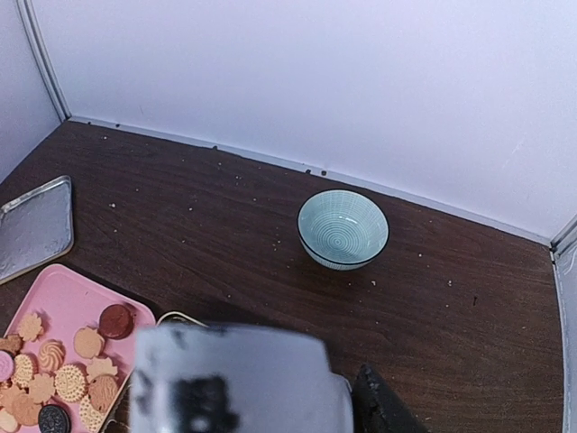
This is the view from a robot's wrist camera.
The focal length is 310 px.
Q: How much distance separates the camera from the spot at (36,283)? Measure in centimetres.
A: 32.6 cm
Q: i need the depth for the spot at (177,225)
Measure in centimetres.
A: 42.1 cm
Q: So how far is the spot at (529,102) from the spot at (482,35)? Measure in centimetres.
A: 11.5 cm
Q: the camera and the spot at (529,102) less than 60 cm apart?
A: yes
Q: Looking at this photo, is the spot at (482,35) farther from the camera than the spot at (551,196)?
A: no
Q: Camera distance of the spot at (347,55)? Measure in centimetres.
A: 36.5 cm
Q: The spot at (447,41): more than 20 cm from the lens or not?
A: yes
